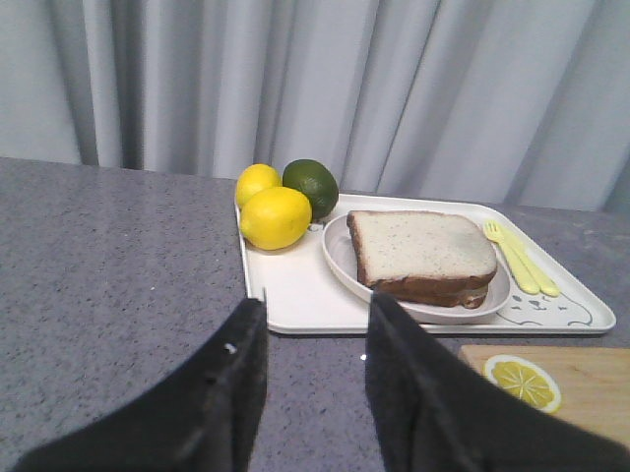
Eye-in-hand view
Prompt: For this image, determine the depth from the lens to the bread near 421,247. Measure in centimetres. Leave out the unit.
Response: 46.9

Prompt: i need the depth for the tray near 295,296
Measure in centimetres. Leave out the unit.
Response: 44.7

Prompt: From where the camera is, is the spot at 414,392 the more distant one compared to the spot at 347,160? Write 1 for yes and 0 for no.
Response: 0

